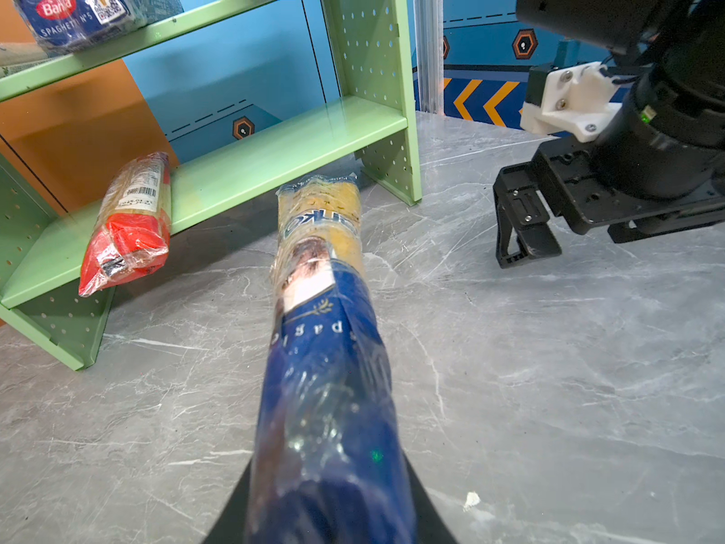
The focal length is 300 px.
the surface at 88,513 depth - 242 mm
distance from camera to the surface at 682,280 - 308 mm
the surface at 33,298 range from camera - 281 mm
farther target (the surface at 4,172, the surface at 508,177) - The surface at 4,172
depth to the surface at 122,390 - 326 mm
